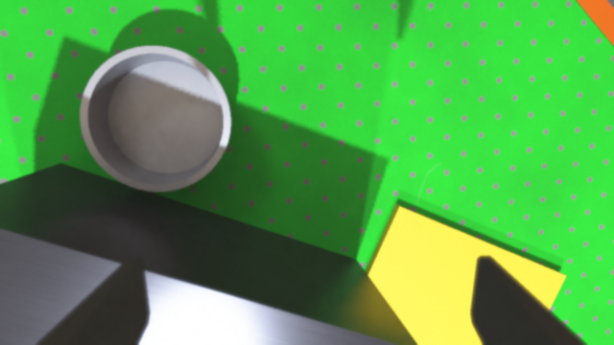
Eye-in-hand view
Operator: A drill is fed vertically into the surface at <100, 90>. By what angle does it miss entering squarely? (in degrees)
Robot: 88
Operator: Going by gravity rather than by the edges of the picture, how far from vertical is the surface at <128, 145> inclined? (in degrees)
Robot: 90
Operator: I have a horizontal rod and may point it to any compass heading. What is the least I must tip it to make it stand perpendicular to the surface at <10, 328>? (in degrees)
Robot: 90
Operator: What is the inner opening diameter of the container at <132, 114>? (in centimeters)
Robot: 5.2
